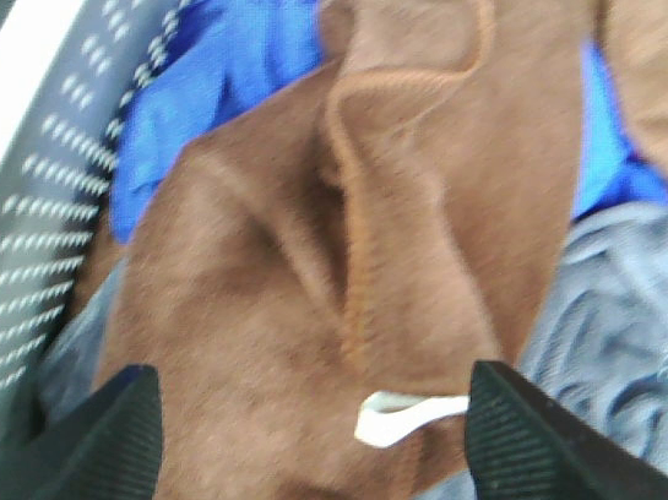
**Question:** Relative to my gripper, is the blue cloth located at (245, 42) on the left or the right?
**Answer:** Easy: left.

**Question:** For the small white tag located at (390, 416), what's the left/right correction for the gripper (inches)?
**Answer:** Something like 0.9 inches to the right.

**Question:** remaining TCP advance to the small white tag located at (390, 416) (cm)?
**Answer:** 3.8 centimetres forward.

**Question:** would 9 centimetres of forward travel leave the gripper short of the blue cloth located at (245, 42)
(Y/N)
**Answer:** Y

